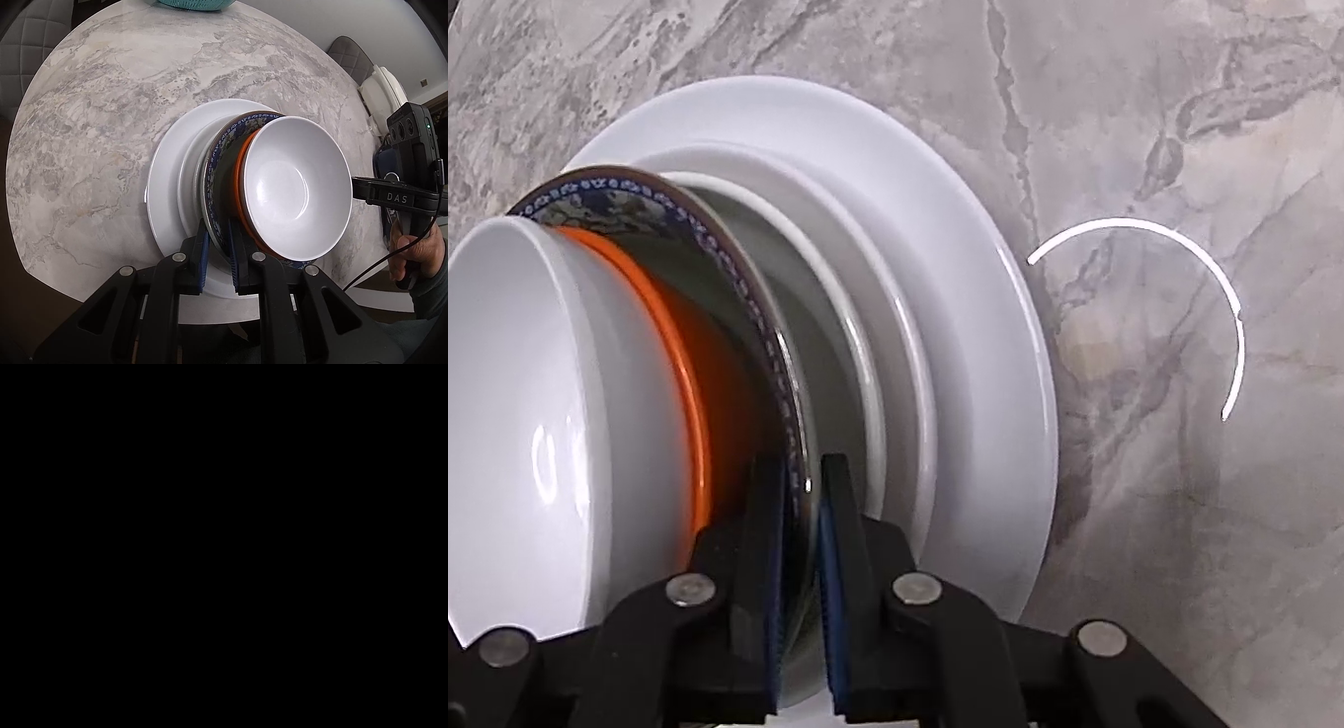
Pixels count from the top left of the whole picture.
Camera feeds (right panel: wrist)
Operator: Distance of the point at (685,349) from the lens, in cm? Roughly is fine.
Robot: 11 cm
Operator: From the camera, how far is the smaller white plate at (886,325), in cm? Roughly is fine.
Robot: 13 cm
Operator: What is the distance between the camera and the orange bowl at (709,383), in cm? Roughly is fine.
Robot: 11 cm
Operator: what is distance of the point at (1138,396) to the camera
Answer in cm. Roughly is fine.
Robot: 14 cm
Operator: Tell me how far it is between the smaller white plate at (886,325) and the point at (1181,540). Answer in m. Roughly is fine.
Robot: 0.09 m
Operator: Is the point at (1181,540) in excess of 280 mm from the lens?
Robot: No
